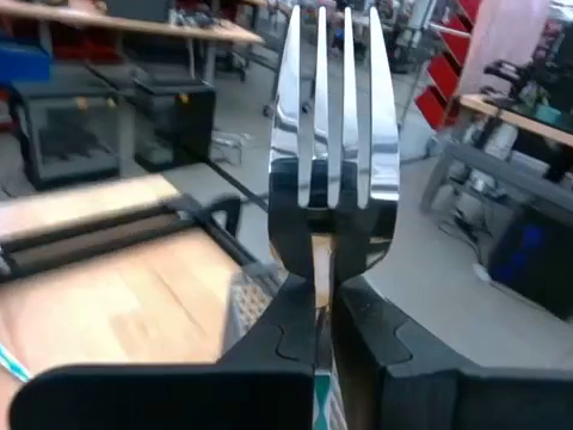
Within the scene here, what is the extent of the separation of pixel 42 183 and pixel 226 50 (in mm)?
3032

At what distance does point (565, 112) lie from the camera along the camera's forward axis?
2.235 metres

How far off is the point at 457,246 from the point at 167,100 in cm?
201.6

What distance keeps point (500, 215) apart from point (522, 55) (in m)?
1.413

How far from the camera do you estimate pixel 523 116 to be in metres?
2.099

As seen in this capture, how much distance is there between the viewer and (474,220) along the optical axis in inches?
105.18

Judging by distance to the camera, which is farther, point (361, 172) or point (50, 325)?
point (50, 325)

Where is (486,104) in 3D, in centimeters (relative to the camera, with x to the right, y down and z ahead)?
(113.3, -62.7, 219.7)

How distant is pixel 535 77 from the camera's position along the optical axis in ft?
7.720

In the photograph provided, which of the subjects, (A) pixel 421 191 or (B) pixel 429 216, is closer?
(B) pixel 429 216

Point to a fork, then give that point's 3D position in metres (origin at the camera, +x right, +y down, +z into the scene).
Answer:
[321, 120], at (0.008, -0.022, 0.088)

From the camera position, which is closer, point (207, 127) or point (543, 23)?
point (207, 127)

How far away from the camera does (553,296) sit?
2.027m

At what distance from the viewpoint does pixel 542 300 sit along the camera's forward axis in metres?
2.067

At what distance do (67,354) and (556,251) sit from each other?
223.6 centimetres

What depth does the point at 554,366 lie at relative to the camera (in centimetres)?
173.6

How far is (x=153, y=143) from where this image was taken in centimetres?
239.9

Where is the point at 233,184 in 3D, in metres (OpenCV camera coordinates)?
(-0.347, -0.197, 2.502)
